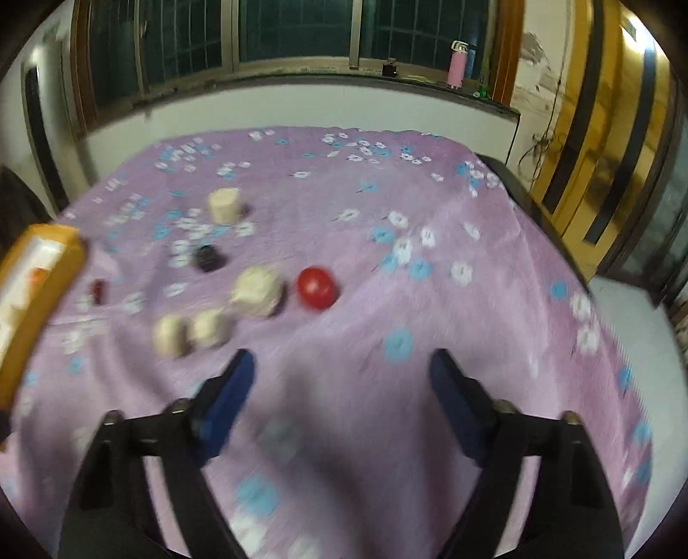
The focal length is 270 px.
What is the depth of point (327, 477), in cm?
11.1
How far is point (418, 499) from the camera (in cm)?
10.1
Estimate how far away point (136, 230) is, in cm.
24.7
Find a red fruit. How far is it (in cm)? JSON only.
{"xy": [316, 287], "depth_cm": 17.2}
